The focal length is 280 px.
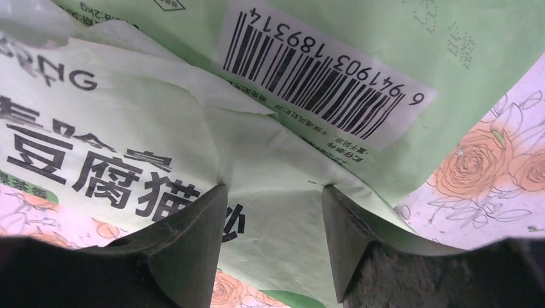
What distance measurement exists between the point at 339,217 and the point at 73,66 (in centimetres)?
12.7

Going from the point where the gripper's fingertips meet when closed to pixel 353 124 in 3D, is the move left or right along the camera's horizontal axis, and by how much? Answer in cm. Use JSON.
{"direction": "right", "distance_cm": 3.9}

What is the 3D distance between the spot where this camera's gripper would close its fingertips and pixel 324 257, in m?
0.052

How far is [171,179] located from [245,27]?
0.083 meters

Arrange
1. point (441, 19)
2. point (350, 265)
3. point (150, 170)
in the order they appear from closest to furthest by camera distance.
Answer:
point (350, 265) → point (441, 19) → point (150, 170)

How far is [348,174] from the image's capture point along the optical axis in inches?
5.63

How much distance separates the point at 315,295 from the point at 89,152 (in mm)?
154

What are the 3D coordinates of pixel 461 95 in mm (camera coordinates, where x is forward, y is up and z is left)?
(131, 30, -89)

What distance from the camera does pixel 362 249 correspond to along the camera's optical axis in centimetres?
7.8

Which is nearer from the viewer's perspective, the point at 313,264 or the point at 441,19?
the point at 441,19

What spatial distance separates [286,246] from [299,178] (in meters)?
0.045

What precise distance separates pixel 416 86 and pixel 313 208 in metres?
0.079

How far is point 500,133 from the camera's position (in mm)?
142

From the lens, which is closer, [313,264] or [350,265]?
[350,265]

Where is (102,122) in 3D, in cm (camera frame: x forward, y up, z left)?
(12.9, 1.6, 8.1)

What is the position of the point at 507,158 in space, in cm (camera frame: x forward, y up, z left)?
(14.8, -0.1, -12.5)

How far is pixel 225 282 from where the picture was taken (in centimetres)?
18.1

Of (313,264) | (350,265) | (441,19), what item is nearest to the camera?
(350,265)

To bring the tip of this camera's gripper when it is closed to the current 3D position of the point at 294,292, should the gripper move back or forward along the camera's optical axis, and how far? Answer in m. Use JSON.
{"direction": "forward", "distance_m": 0.027}

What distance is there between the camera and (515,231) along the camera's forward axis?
0.170 metres

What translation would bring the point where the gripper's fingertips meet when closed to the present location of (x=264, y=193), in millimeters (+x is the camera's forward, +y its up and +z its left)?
(0, -1, 5)

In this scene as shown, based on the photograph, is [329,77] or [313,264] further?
[313,264]

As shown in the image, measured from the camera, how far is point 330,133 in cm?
13.7

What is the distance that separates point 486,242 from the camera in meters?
0.172

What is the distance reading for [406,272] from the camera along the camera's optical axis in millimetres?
52

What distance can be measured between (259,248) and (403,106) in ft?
0.353

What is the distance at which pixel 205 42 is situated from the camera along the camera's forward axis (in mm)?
122
